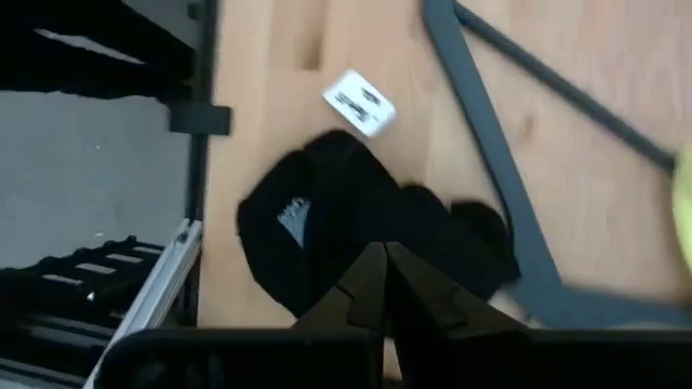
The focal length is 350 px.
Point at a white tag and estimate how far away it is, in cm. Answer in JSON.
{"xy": [360, 103], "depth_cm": 27.5}
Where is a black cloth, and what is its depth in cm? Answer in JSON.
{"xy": [357, 233], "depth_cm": 22.6}
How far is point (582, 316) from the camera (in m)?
0.262
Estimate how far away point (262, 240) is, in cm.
27.7
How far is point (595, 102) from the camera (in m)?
0.247
